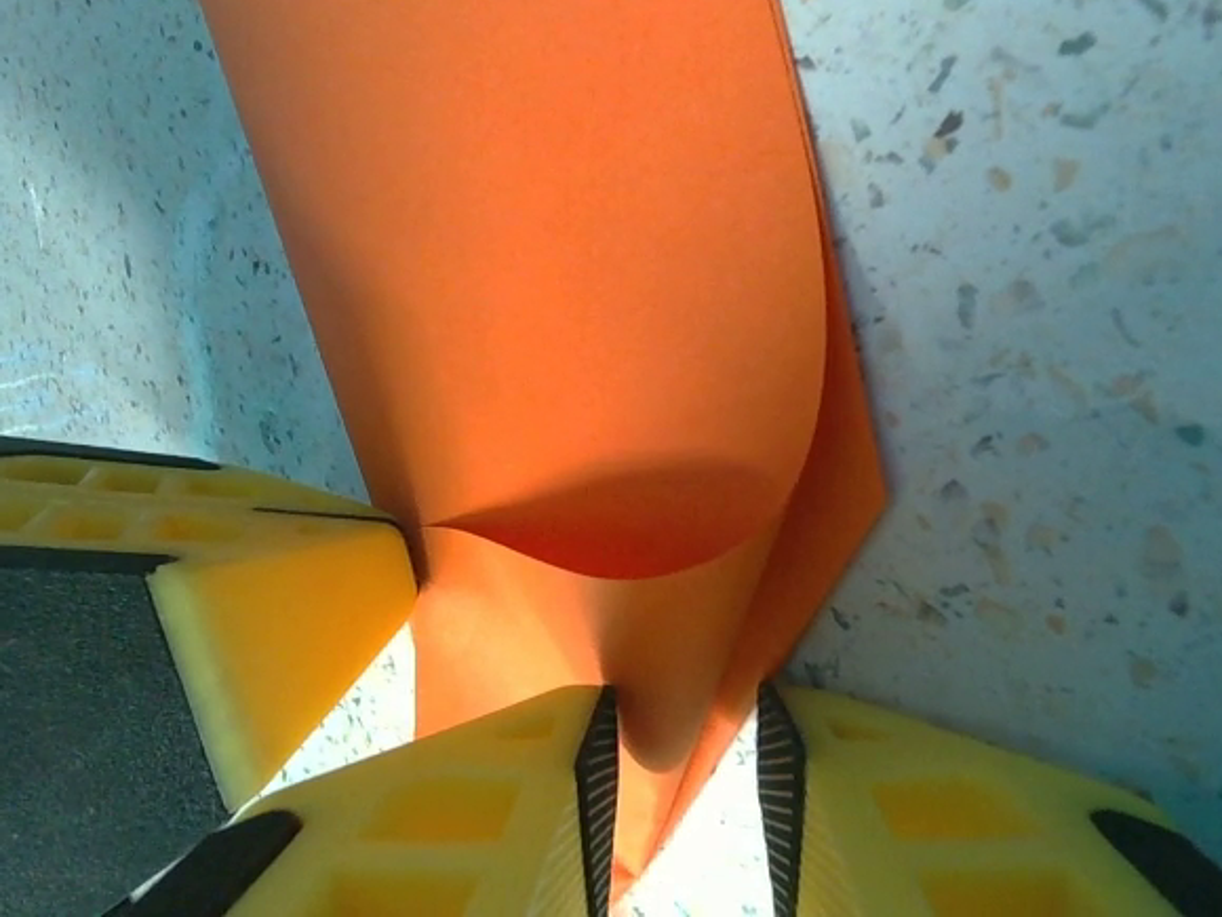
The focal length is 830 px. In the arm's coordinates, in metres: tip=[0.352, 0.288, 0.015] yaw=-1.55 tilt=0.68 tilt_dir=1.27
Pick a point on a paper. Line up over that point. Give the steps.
Paper: at (550, 264)
Going straight down, the gripper lands at: (719, 702)
Offset right in the image ≈ -0.024 m
Offset up in the image ≈ 0.051 m
Image right, in the arm's axes = (cos(yaw), sin(yaw)) = (cos(-1.55), sin(-1.55)) = (0.021, -1.000)
Image up, in the arm's axes = (-sin(yaw), cos(yaw)) = (1.000, 0.021)
Move = offset right × image right + offset up × image up = -0.024 × (0.021, -1.000) + 0.051 × (1.000, 0.021) = (0.050, 0.025) m
New position = tip + move = (0.352, 0.288) + (0.050, 0.025) = (0.402, 0.313) m
Distance to move = √(0.050² + 0.025²) = 0.056 m
Lined up to begin with (within 0.02 m)? 0.056 ≥ 0.02, so no
